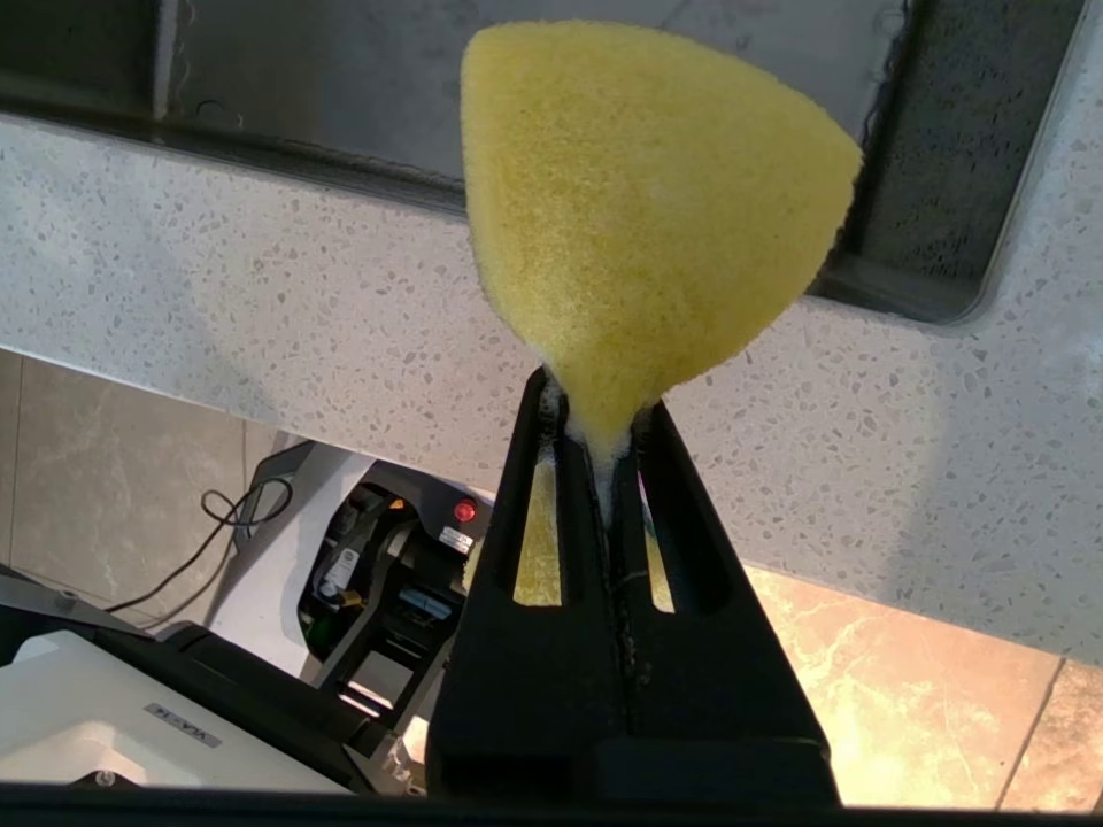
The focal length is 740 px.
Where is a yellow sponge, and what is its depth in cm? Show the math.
Location: (661, 170)
Edge pixels: (488, 293), (756, 68)
Apparent span = √((756 − 488)² + (293 − 68)²) = 350 px
Physical span ≈ 5.3 cm
Depth = focal length × physical span / apparent span = 740 × 5.3 / 350 = 11.2 cm
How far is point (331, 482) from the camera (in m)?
1.04
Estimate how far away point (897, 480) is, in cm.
25.9
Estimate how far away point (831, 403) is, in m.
0.26
